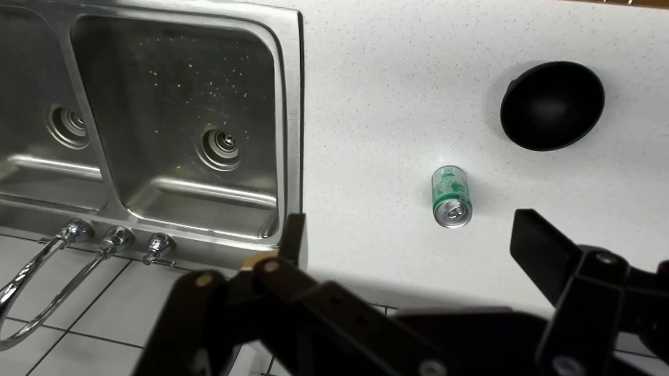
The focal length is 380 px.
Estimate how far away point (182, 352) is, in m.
0.080
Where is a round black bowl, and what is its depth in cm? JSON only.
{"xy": [554, 98], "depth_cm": 53.5}
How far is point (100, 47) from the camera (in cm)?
71.2
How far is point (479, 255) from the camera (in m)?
0.721
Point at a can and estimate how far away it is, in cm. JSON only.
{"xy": [451, 201], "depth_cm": 55.6}
